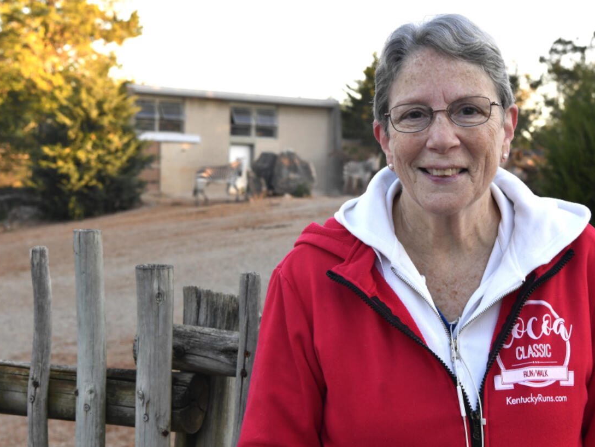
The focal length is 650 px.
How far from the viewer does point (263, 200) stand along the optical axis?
64.2 feet

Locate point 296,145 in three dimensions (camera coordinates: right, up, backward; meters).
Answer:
(-0.02, 3.15, -26.37)

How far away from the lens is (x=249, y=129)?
26060 millimetres

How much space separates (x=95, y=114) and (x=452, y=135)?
18.3m

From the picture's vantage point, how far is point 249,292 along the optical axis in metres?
2.49

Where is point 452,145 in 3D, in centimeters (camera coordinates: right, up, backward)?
(43, 22, -182)

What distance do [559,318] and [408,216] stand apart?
1.79 feet

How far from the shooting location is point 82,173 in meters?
19.0

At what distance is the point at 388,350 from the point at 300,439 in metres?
0.35

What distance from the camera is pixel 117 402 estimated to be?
8.93ft

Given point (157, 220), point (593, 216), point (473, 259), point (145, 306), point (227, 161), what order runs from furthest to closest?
point (227, 161) > point (157, 220) > point (593, 216) > point (145, 306) > point (473, 259)

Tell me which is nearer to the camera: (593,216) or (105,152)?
(593,216)

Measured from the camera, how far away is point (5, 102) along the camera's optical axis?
69.8ft

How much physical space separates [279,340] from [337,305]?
190 mm

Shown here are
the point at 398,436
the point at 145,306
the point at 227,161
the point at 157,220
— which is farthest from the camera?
the point at 227,161

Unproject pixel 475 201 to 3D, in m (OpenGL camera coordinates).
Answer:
(0.54, 0.07, -1.97)

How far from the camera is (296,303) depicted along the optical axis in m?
1.84

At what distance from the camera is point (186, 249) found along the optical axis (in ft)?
42.8

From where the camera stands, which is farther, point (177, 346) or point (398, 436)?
point (177, 346)

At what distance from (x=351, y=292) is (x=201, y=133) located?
937 inches

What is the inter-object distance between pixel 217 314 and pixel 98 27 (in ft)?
69.7

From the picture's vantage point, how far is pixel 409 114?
186 centimetres

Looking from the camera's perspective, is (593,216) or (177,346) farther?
(593,216)
